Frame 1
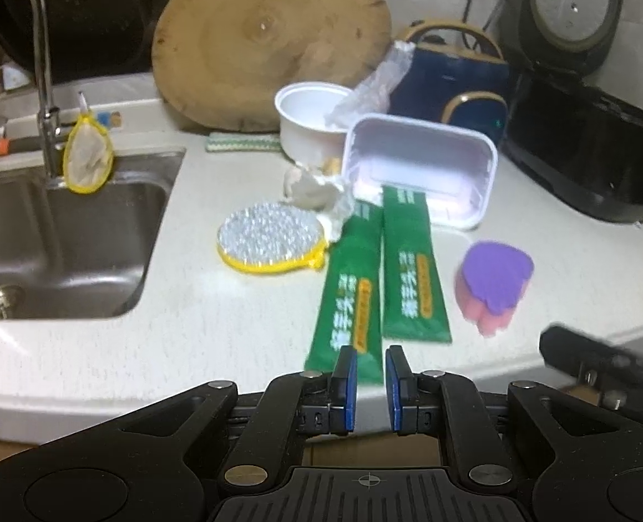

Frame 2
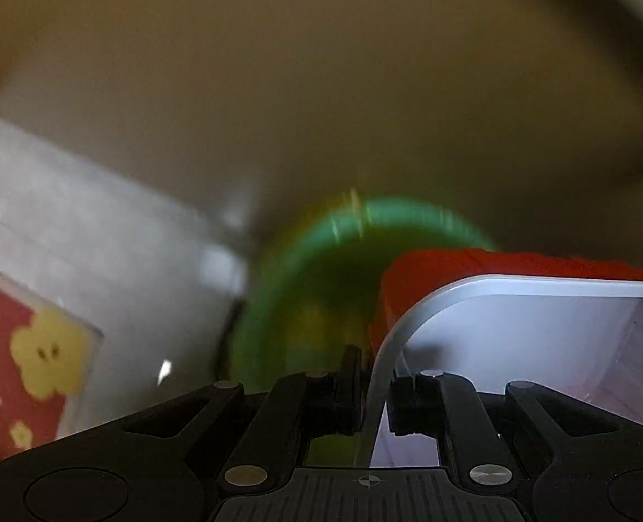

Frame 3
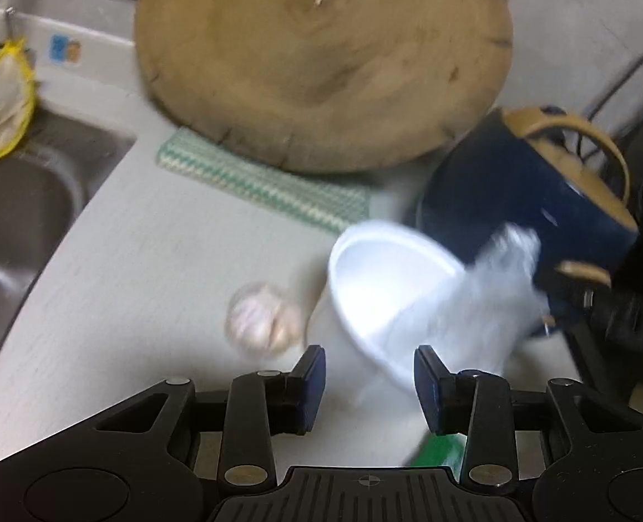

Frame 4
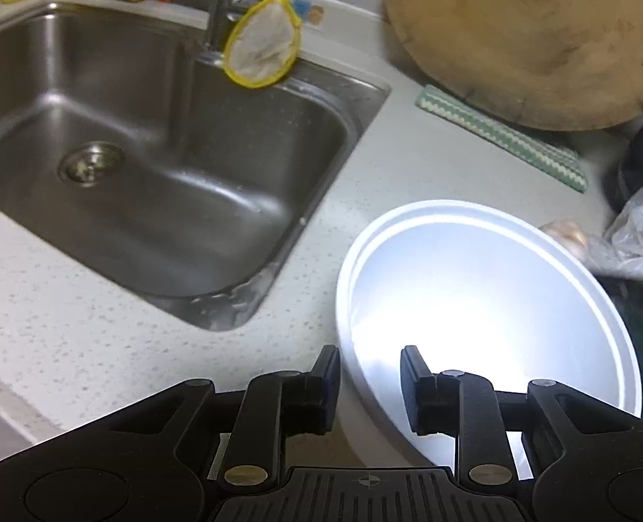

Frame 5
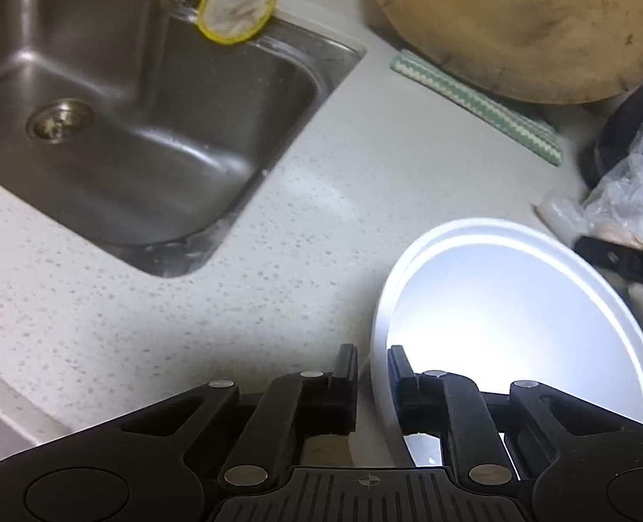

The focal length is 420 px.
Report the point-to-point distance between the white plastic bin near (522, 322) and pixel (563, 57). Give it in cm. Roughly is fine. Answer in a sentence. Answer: The actual distance between the white plastic bin near (522, 322) and pixel (563, 57) is close to 39 centimetres.
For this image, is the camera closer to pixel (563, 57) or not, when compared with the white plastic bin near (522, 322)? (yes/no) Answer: no
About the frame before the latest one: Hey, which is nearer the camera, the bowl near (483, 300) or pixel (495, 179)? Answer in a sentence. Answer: Of the two, the bowl near (483, 300) and pixel (495, 179), the one nearest the camera is the bowl near (483, 300).
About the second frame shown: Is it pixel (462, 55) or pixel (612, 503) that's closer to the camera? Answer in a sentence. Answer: Looking at pixel (462, 55) and pixel (612, 503), the camera sits closer to pixel (612, 503).
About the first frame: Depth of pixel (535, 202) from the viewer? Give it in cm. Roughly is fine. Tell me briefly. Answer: The camera depth at pixel (535, 202) is 56 centimetres.
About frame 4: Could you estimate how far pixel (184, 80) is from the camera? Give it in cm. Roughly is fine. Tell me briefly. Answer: Pixel (184, 80) lies at roughly 52 centimetres from the camera.
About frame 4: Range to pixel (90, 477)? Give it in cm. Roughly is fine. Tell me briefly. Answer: The z-distance from the camera to pixel (90, 477) is 6 centimetres.
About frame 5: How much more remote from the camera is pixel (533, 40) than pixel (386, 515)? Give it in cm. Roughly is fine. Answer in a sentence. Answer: Taking pixel (386, 515) as the reference, pixel (533, 40) is farther away by 35 centimetres.
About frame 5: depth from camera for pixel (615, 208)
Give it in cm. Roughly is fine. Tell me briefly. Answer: Looking through the camera, pixel (615, 208) is about 32 centimetres away.
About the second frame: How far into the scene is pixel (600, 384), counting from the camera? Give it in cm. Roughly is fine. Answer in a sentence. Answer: Seen from the camera, pixel (600, 384) lies at a depth of 18 centimetres.
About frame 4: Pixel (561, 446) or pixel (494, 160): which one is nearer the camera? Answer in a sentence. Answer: Between pixel (561, 446) and pixel (494, 160), the lens is nearest to pixel (561, 446).
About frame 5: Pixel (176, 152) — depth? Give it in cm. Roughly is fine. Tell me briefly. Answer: Pixel (176, 152) has a depth from the camera of 54 centimetres.
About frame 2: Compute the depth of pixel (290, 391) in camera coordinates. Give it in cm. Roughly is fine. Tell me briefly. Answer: Pixel (290, 391) has a depth from the camera of 10 centimetres.
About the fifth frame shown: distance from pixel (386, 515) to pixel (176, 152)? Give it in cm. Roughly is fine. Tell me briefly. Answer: Straight-line distance, pixel (386, 515) to pixel (176, 152): 56 centimetres.
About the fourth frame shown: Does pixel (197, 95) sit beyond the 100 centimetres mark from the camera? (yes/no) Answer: no
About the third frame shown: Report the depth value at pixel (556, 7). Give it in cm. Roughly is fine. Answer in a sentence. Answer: From where the picture was taken, pixel (556, 7) is about 37 centimetres away.
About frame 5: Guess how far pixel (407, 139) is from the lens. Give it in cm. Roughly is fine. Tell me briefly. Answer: Pixel (407, 139) has a depth from the camera of 35 centimetres.
